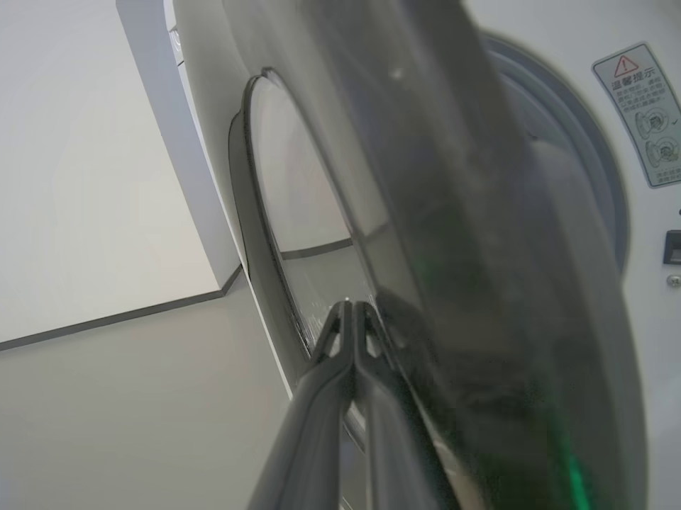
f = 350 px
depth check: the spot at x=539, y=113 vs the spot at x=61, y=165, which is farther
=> spot at x=61, y=165
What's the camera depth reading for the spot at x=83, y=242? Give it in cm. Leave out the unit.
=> 150
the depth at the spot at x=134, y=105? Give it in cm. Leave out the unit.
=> 134
